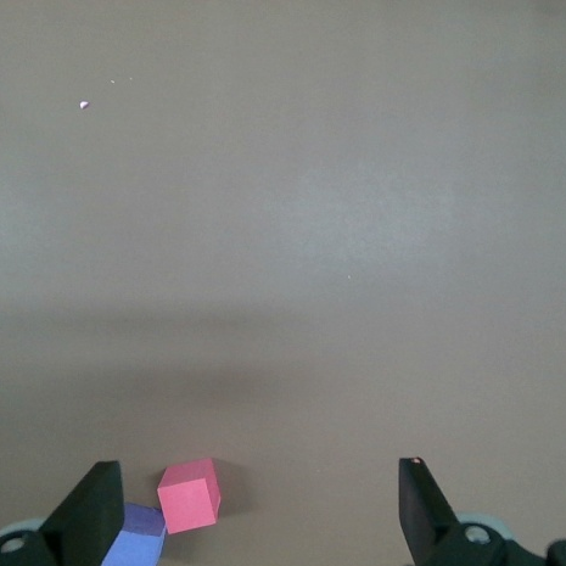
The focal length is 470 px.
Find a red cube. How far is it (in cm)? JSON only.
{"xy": [191, 496], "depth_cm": 55.7}
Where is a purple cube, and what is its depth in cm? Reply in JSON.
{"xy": [135, 544], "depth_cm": 56.4}
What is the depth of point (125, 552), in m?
0.56
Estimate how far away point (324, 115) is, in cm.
58.3
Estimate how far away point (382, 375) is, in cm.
60.9
